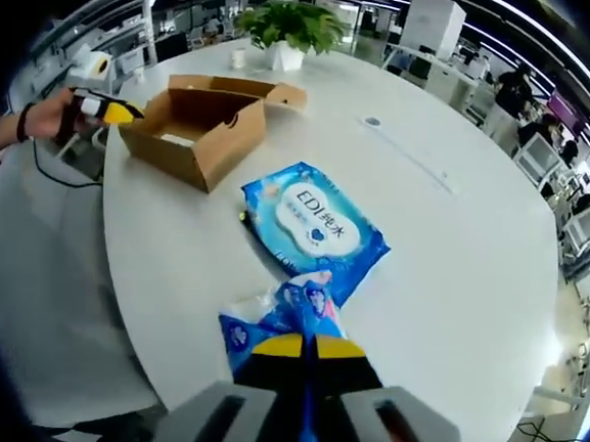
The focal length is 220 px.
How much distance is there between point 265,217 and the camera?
0.24m

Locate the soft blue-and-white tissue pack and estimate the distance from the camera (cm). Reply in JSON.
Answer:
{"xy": [280, 316], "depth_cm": 12.0}

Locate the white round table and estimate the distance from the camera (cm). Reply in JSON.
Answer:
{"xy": [453, 266], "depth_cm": 25.4}

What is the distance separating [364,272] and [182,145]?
270 millimetres

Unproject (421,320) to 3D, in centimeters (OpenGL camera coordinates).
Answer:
(15.5, -12.2, -21.1)

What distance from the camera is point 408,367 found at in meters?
0.18

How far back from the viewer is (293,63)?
25.19 inches

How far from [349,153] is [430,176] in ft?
0.57

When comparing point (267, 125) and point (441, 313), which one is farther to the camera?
point (267, 125)

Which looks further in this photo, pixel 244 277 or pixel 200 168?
pixel 200 168

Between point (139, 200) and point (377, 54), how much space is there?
5213mm

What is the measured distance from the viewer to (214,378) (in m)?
0.17

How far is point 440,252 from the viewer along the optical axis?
0.875 ft

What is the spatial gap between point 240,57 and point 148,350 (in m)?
0.92

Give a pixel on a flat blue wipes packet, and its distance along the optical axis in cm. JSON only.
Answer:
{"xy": [314, 218], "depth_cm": 24.5}

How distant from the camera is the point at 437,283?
239 mm

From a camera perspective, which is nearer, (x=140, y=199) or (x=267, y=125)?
(x=140, y=199)

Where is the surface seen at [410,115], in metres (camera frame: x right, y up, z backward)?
(0.337, 0.323, -0.521)

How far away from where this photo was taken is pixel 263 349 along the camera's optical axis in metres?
0.09

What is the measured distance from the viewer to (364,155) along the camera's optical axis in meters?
0.38
